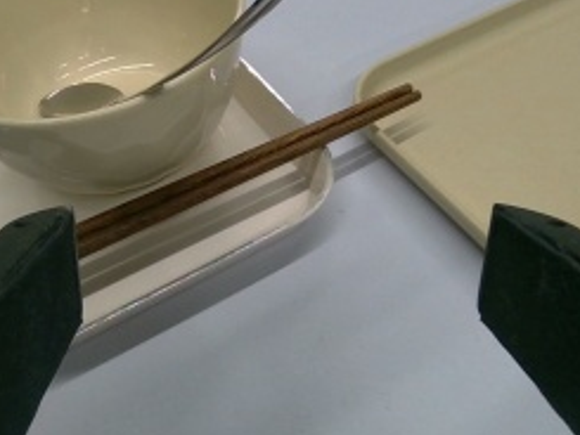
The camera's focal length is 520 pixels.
Find the distance between the surface at (50, 126) and the camera.
[A] 146 mm
[B] 550 mm
[C] 284 mm
[D] 1067 mm
-> [A]
Find the distance between the metal spoon near (226, 39) and the camera.
[A] 169 mm
[B] 351 mm
[C] 244 mm
[D] 117 mm
-> [A]
Find the distance between the surface at (273, 291) and the camera.
[A] 387 mm
[B] 190 mm
[C] 93 mm
-> [B]
Find the distance between the surface at (349, 124) and the camera.
[A] 384 mm
[B] 208 mm
[C] 113 mm
-> [B]
Find the distance between the surface at (365, 429) and the camera.
[A] 244 mm
[B] 163 mm
[C] 109 mm
-> [B]
Find the distance between the surface at (406, 398) and the camera.
[A] 1716 mm
[B] 366 mm
[C] 169 mm
[D] 792 mm
-> [C]
Depth reading at the surface at (408, 325)?
[A] 69 mm
[B] 113 mm
[C] 184 mm
[D] 300 mm
-> [C]
